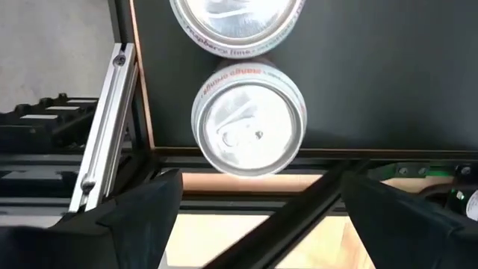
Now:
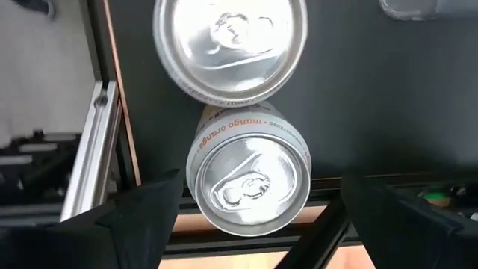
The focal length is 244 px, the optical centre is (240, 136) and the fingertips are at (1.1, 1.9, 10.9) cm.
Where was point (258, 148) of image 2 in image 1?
[255, 95]
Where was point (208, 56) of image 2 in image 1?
[214, 4]
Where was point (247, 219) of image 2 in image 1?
[243, 163]
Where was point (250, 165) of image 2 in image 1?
[247, 111]
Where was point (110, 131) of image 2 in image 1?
[127, 90]
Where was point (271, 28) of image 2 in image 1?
out of view
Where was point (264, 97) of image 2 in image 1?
[265, 47]
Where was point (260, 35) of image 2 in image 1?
out of view
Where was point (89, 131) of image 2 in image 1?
[107, 90]
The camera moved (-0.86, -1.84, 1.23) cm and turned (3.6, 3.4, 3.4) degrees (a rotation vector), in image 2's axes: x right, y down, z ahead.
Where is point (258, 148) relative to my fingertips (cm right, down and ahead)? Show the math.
Match in image 1: (255, 95)
Lens distortion: small
Without the rotation = (255, 95) rotated by (-3.6, -3.4, -3.4) degrees = (238, 110)
Shift in y = 110 - 148 = -38 px
Pixels from centre = 110 - 136 = -26 px
Depth = (focal length × move down - pixels from centre × move ahead) / shift = (244 × (-1.84) - (-26) × 1.23) / (-38) = (-448.96 - (-31.98)) / (-38) = -416.98 / (-38) = 11.0 cm
Right of the camera = (x - centre x) × depth / focal length = (258 - 240) × 11.0 / 244 = 0.8 cm
Down from the camera = (y - centre y) × depth / focal length = (148 - 136) × 11.0 / 244 = 0.5 cm
Offset = (right, down, depth) - fingertips = (0.8, 0.5, 11.0) - (1.1, 1.9, 10.9) = (-0.3, -1.4, 0.1) cm
Between the fingers? maybe
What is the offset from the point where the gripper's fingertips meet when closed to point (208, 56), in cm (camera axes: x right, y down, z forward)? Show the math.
Match in image 1: (214, 4)
Lens distortion: small
Without the rotation = (214, 4) rotated by (-3.6, -3.4, -3.4) degrees = (193, 24)
Shift in y = 24 - 56 = -32 px
Pixels from centre = 24 - 136 = -112 px
Depth = (focal length × move down - pixels from centre × move ahead) / shift = (244 × (-1.84) - (-112) × 1.23) / (-32) = (-448.96 - (-137.76)) / (-32) = -311.2 / (-32) = 9.7 cm
Right of the camera = (x - centre x) × depth / focal length = (208 - 240) × 9.7 / 244 = -1.3 cm
Down from the camera = (y - centre y) × depth / focal length = (56 - 136) × 9.7 / 244 = -3.2 cm
Offset = (right, down, depth) - fingertips = (-1.3, -3.2, 9.7) - (1.1, 1.9, 10.9) = (-2.4, -5.1, -1.2) cm
Between the fingers? no
